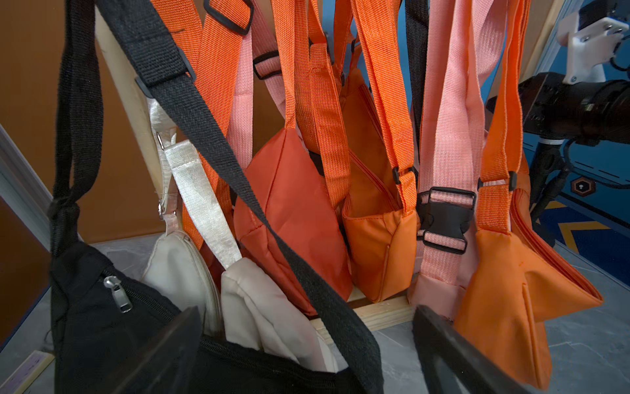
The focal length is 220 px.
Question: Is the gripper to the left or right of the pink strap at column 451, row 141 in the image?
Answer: Left.

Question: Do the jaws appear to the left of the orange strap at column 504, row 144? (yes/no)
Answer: Yes.

